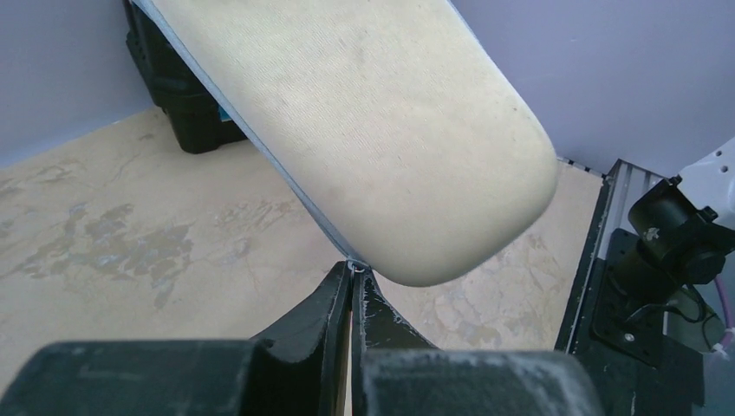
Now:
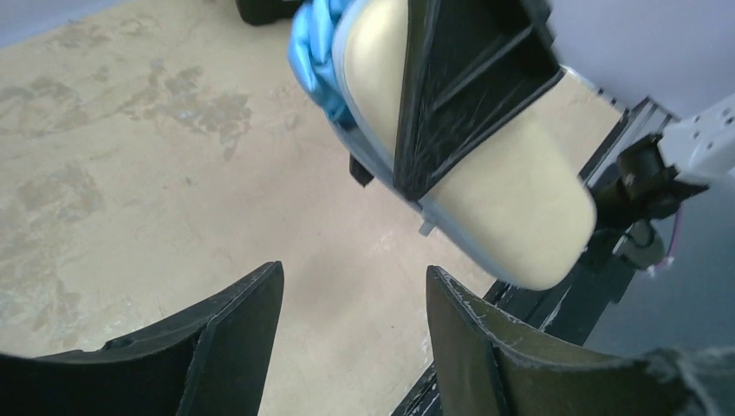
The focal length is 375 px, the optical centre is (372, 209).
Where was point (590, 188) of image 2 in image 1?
[603, 261]
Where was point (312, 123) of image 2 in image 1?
[267, 244]
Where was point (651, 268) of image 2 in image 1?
[718, 346]
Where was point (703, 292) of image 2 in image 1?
out of view
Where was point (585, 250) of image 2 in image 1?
[631, 338]
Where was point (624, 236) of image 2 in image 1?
[668, 311]
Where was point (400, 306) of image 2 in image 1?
out of view
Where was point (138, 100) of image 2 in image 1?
[46, 253]
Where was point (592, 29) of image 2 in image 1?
[543, 107]
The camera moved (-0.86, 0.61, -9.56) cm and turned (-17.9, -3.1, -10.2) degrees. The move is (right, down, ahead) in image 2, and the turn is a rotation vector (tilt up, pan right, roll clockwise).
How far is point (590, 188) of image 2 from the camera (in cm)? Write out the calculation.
Same point in image 1: (603, 261)
Lens distortion: small
With the camera's turn undone = (603, 261) rotated by (17.9, 3.1, 10.2) degrees = (626, 187)
Disparity in x = 626 - 590 = 36 px
Pixels from centre = 626 - 372 = 254 px
Depth = (focal length * move right - pixels from centre * move ahead) / disparity = (375 * (-0.86) - 254 * (-9.56)) / 36 = (-322.5 - (-2428.24)) / 36 = 2105.74 / 36 = 58.5 cm
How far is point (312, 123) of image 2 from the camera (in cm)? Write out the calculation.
Same point in image 1: (267, 244)
Lens distortion: small
With the camera's turn undone = (267, 244) rotated by (17.9, 3.1, 10.2) degrees = (292, 108)
Disparity in x = 292 - 312 = -20 px
Pixels from centre = 292 - 372 = -80 px
Depth = (focal length * move right - pixels from centre * move ahead) / disparity = (375 * (-0.86) - (-80) * (-9.56)) / (-20) = (-322.5 - 764.8) / (-20) = -1087.3 / (-20) = 54.4 cm
